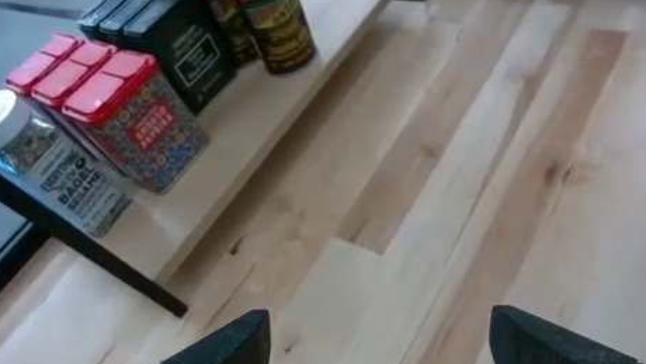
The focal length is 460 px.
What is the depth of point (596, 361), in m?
0.073
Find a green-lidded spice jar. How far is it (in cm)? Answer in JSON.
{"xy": [288, 20], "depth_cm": 35.9}
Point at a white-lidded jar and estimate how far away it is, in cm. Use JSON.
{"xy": [25, 145], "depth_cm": 28.7}
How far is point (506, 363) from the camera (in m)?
0.096
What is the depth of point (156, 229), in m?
0.340
